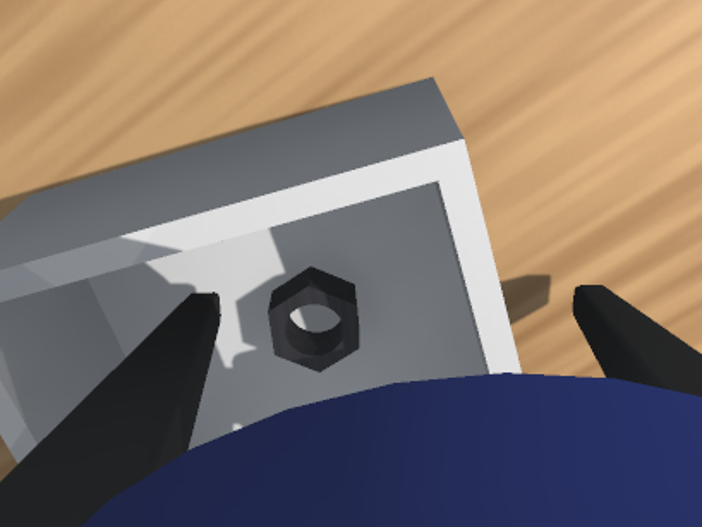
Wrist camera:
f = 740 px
> Estimate the camera's range to the spot at pixel [126, 440]. [centimeters]
9.2 cm
> Which of the nut at [314, 342] and the tray at [223, 199] is the camera farther from?
The nut
> Now determine: the spot at pixel [344, 55] or the spot at pixel [170, 212], which is farther from the camera?
The spot at pixel [344, 55]
> Could you estimate how far the spot at pixel [242, 325] is from the camera, in centimeters?
14.6 cm
